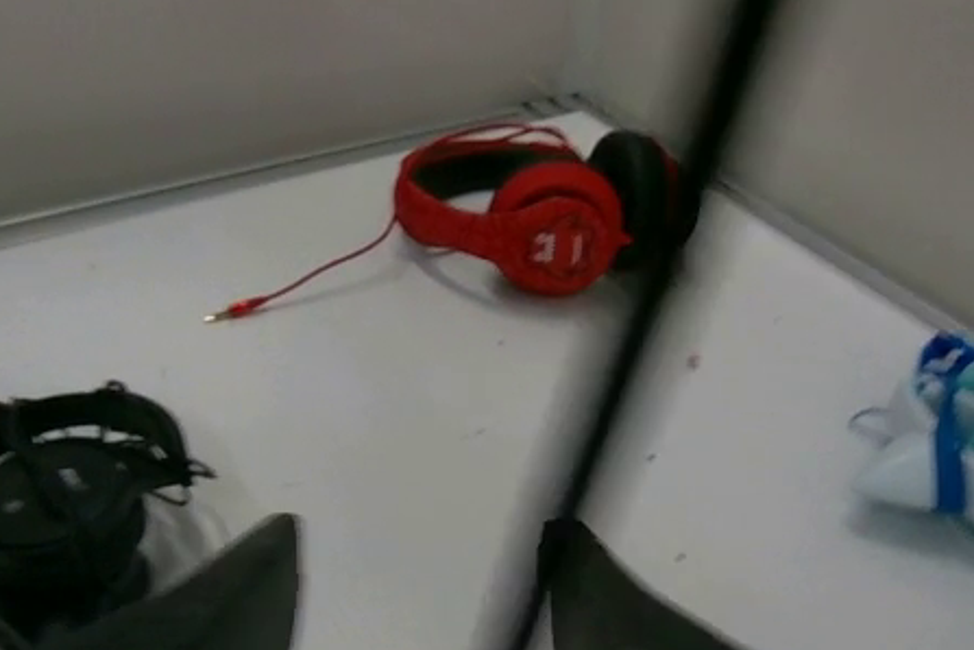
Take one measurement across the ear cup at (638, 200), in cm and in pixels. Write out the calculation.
Physical size ≈ 8.5 cm
Opposite edges: (621, 132), (653, 256)
Apparent size = √((653 - 621)² + (256 - 132)²) = 128 px
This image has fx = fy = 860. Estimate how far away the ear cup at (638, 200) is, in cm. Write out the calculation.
Distance from the camera = focal length × physical size / apparent size = 860 × 8.5 / 128 = 57.1 cm
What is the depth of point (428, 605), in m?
0.387
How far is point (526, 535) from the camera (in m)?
0.420
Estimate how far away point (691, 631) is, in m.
0.094
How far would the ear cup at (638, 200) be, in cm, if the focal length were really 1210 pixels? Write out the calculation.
Distance from the camera = focal length × physical size / apparent size = 1210 × 8.5 / 128 = 80.4 cm
